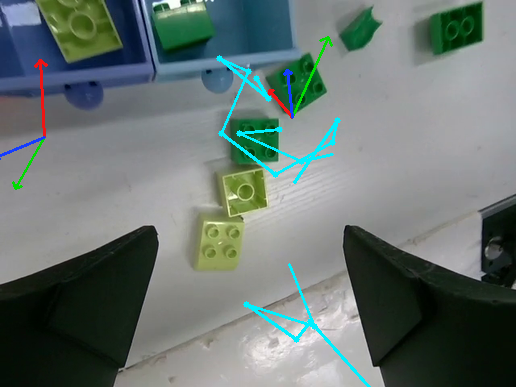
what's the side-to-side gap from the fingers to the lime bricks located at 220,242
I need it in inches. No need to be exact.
left 1 in
